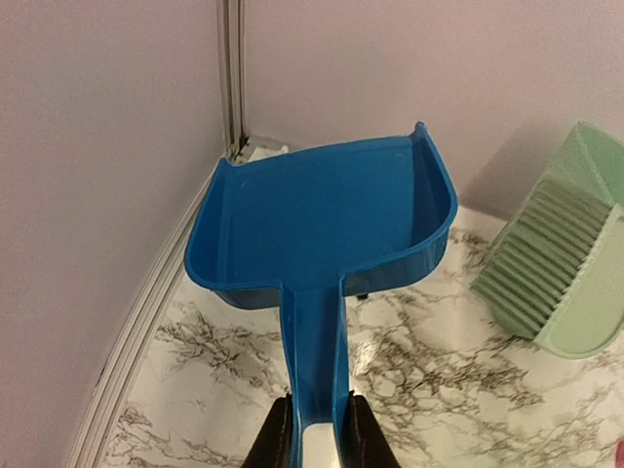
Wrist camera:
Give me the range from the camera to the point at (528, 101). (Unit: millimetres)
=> The point at (528, 101) sits about 393 mm away.
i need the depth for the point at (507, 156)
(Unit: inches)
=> Its depth is about 18.8 in.
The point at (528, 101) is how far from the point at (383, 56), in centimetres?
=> Around 23.0 cm, point to point.
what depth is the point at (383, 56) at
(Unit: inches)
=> It's about 16.4 in away.
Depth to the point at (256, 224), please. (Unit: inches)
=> Looks like 5.9 in.
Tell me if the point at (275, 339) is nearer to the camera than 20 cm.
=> No.
